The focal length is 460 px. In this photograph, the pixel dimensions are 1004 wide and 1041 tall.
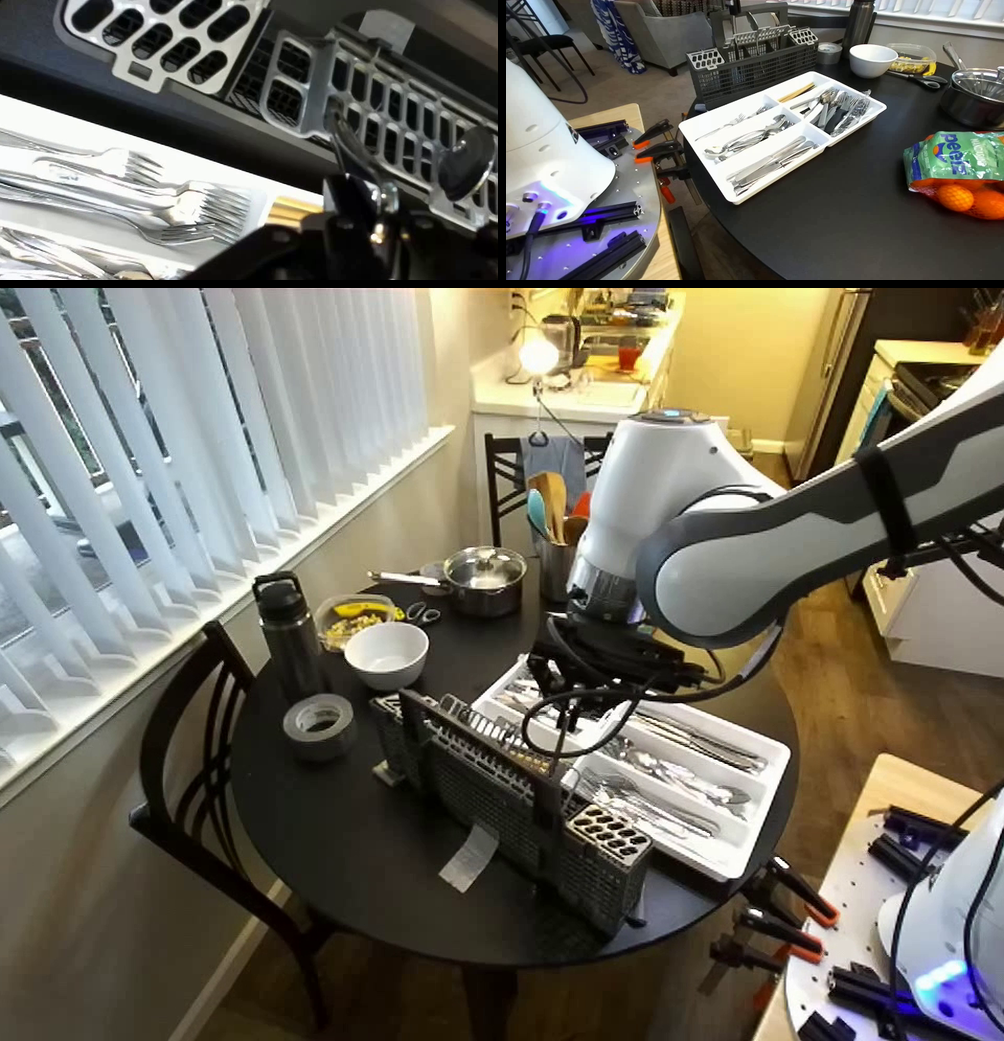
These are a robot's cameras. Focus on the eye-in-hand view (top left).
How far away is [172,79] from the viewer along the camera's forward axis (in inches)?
10.63

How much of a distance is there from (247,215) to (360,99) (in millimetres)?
185

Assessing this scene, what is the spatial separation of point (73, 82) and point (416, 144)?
274 mm

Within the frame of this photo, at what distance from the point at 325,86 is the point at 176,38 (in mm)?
86

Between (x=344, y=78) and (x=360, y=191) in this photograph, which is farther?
(x=344, y=78)

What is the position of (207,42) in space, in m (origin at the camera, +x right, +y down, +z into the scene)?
(-0.022, -0.053, 0.253)

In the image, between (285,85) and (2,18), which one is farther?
(2,18)

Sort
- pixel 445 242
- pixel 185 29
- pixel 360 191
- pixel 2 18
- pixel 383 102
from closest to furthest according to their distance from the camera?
pixel 445 242
pixel 360 191
pixel 185 29
pixel 383 102
pixel 2 18

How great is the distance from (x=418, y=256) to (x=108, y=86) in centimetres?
32.9

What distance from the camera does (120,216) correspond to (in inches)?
16.03

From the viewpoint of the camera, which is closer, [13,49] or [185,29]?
[185,29]

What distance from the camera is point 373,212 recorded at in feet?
0.48

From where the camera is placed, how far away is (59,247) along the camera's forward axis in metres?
0.41

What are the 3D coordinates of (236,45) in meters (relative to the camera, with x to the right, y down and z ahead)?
(-0.006, -0.051, 0.255)

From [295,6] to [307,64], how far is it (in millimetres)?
57

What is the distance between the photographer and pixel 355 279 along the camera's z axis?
9.3 centimetres

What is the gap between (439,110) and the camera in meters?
0.28

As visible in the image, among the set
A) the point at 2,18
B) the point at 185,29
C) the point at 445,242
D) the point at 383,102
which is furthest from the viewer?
the point at 2,18

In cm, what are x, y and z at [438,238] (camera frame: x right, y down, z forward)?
(5.0, 2.6, 11.6)

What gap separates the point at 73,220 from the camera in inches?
15.48

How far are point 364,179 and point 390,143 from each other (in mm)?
118

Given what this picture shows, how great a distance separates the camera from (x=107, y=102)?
1.293 feet

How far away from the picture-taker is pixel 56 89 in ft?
1.27
